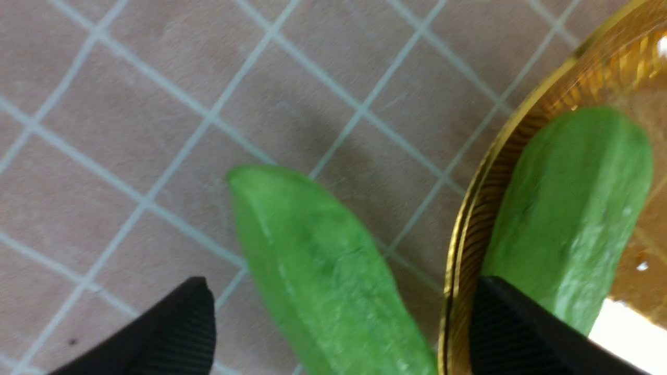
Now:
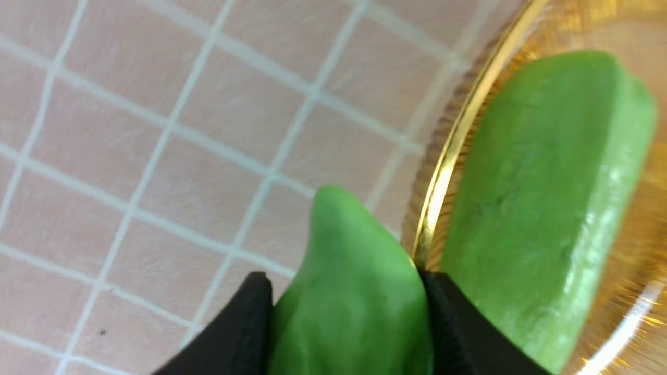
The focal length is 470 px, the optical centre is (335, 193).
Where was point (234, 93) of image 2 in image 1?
[284, 94]
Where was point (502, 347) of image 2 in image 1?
on the gripper
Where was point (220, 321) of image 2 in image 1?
on the gripper
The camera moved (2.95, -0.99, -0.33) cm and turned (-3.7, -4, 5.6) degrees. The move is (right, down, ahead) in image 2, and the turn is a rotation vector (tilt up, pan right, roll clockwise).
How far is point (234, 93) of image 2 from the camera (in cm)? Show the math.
Same point in image 1: (284, 94)
Lens distortion: small
Without the rotation = (284, 94) rotated by (3.7, 4, -5.6) degrees = (305, 66)
Shift in x = 305 - 234 = 71 px
Pixels from centre = 305 - 335 = -30 px
Depth = (focal length * move right - pixels from centre * move ahead) / shift = (470 * 2.95 - (-30) * (-0.33)) / 71 = (1386.5 - 9.9) / 71 = 1376.6 / 71 = 19.4 cm
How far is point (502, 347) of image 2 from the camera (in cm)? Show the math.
Same point in image 1: it moves with the camera, so can't triangulate
Depth ≈ 8.3 cm
